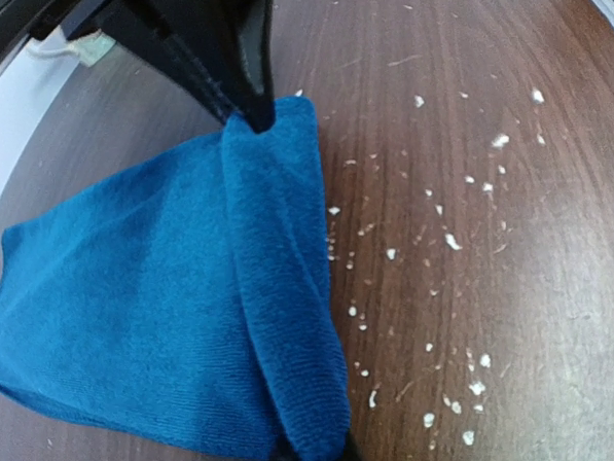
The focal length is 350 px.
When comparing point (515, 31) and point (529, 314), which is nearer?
point (529, 314)

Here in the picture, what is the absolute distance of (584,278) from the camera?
84mm

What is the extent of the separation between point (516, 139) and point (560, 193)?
0.03 metres

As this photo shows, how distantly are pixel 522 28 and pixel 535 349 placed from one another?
6.27 inches

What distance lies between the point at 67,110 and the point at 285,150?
42.3 centimetres

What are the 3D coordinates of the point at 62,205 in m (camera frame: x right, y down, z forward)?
(-0.185, -0.021, 0.217)

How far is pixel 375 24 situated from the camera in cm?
18.0

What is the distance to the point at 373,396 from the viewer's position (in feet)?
0.32

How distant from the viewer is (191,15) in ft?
0.30

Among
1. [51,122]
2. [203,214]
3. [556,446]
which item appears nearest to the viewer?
[556,446]

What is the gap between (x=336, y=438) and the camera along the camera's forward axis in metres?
0.07

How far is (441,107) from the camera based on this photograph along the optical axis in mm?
134

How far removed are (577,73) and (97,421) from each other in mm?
279

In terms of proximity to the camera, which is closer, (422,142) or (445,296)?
(445,296)

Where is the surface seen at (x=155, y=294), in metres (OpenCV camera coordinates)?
(-0.066, 0.028, 0.141)

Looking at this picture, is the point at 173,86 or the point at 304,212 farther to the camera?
the point at 173,86

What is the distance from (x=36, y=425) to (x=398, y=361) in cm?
22.5

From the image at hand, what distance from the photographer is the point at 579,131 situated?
104 millimetres

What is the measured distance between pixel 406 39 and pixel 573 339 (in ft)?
0.53

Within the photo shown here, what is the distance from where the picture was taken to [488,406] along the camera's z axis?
0.267 feet

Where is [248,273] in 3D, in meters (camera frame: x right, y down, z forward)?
(-0.017, 0.012, 0.099)

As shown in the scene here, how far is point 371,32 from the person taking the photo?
0.18 metres

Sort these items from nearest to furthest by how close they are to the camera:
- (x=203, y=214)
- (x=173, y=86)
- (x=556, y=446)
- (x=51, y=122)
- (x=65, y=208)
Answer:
(x=556, y=446)
(x=203, y=214)
(x=65, y=208)
(x=173, y=86)
(x=51, y=122)
